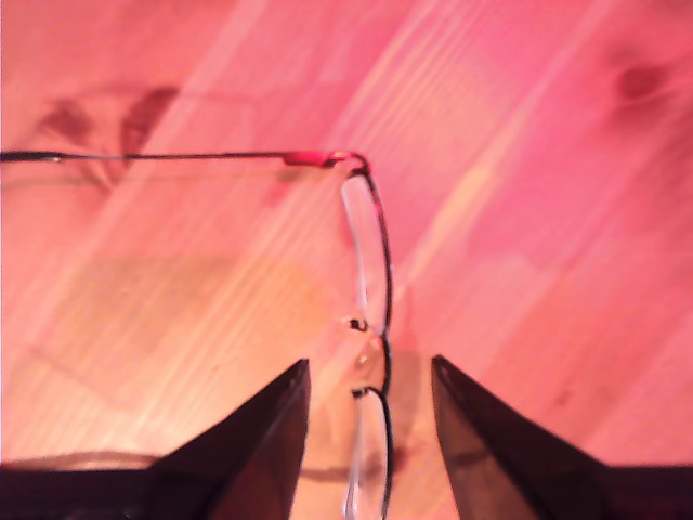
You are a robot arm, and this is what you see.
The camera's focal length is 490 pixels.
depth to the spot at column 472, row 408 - 9.9 centimeters
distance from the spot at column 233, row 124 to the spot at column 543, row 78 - 10.3 centimeters
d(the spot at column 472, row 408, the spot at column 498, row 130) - 10.1 centimeters
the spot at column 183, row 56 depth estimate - 15.9 centimeters
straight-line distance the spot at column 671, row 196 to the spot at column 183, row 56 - 16.9 centimeters
